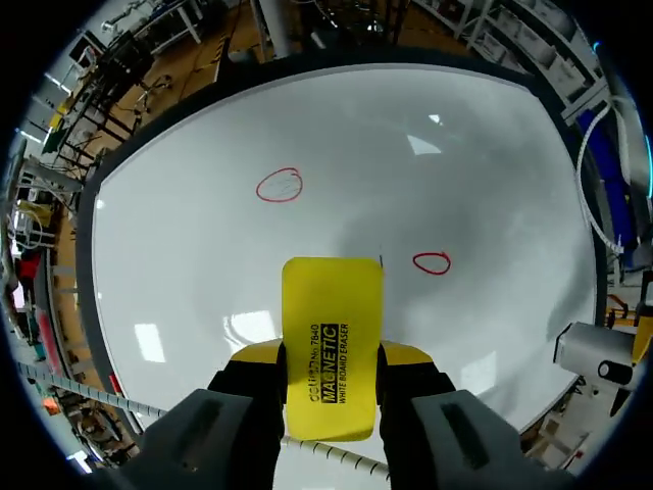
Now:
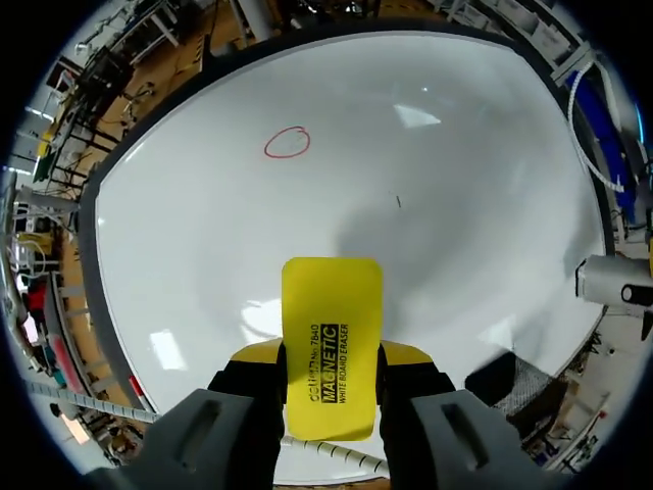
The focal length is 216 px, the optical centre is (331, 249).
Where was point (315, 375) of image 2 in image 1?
moved
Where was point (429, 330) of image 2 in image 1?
hidden
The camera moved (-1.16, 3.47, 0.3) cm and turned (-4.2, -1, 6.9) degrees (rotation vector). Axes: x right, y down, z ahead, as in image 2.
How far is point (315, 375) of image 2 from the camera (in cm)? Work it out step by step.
In image 1: it moved, so can't triangulate
Depth by eye ≈ 8.3 cm
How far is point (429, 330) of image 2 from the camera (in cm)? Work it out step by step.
In image 1: hidden, so can't triangulate
Depth by eye ≈ 16.9 cm
